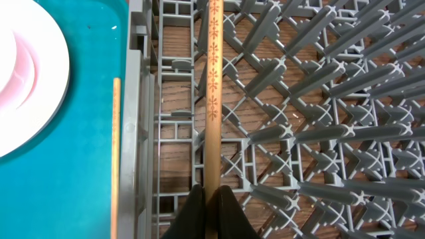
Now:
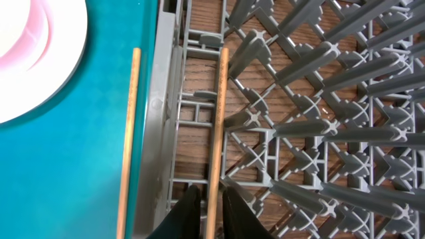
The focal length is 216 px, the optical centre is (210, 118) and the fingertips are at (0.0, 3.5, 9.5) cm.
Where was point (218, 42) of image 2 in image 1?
[188, 65]
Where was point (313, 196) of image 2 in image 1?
[282, 194]
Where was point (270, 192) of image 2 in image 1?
[251, 197]
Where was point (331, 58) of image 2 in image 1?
[282, 71]
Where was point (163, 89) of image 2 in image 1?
[134, 115]
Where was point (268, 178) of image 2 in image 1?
[248, 184]
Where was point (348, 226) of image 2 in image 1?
[327, 220]
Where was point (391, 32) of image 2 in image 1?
[341, 40]
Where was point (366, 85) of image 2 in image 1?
[328, 88]
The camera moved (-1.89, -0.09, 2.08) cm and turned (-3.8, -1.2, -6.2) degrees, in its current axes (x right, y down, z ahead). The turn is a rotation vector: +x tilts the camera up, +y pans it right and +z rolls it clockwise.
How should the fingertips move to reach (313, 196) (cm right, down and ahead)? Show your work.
Same point in image 1: (282, 194)
Lens distortion: small
Corrected for the turn = (282, 194) rotated by (3.8, 1.2, 6.2) degrees = (278, 186)
Parallax in x = 278 - 313 = -35 px
Pixels from centre = 278 - 210 = 68 px
Depth = (focal length · move right - pixels from centre · move ahead) / parallax = (216 · (-1.89) - 68 · 2.08) / (-35) = (-408.24 - 141.44) / (-35) = -549.68 / (-35) = 15.7 cm
Right of the camera = (x - centre x) · depth / focal length = (313 - 210) · 15.7 / 216 = 7.5 cm
Down from the camera = (y - centre y) · depth / focal length = (196 - 118) · 15.7 / 216 = 5.7 cm
From the fingertips = (right, down, depth) - fingertips = (7.5, 5.7, 15.7) - (0.0, 3.5, 9.5) = (7.5, 2.2, 6.2) cm
If I closed now, would that point be between the fingertips? no
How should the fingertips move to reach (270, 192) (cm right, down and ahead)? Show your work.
Same point in image 1: (251, 197)
Lens distortion: small
Corrected for the turn = (251, 197) rotated by (3.8, 1.2, 6.2) degrees = (247, 185)
Parallax in x = 247 - 270 = -23 px
Pixels from centre = 247 - 210 = 37 px
Depth = (focal length · move right - pixels from centre · move ahead) / parallax = (216 · (-1.89) - 37 · 2.08) / (-23) = (-408.24 - 76.96) / (-23) = -485.2 / (-23) = 21.1 cm
Right of the camera = (x - centre x) · depth / focal length = (270 - 210) · 21.1 / 216 = 5.9 cm
Down from the camera = (y - centre y) · depth / focal length = (192 - 118) · 21.1 / 216 = 7.2 cm
From the fingertips = (right, down, depth) - fingertips = (5.9, 7.2, 21.1) - (0.0, 3.5, 9.5) = (5.9, 3.7, 11.6) cm
If I closed now, would that point be between the fingertips? no
